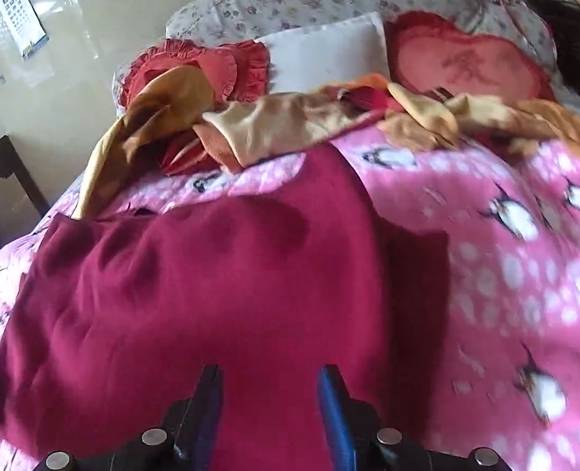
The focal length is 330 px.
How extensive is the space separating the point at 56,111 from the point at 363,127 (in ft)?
4.94

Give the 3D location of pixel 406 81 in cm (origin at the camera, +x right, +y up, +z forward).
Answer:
(27.1, 36.7, 67.9)

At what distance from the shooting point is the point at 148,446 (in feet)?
0.21

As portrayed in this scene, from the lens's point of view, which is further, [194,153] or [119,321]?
[194,153]

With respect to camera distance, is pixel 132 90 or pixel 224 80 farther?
pixel 132 90

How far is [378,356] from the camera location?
0.14 metres

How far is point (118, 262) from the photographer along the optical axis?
0.24m

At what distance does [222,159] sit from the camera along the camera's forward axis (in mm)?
343

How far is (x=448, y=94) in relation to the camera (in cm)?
45.8

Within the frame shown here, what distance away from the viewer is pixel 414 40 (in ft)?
2.19

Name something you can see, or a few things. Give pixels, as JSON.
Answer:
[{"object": "eye chart", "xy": [22, 13]}]

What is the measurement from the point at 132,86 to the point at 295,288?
88.2cm

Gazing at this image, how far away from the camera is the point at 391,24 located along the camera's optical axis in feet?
2.21

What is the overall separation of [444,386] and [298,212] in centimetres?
14.0

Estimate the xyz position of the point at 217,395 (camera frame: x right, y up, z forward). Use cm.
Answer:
(-2.3, -5.2, 9.6)

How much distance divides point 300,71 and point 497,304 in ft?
2.04

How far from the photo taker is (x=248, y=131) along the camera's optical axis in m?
0.34
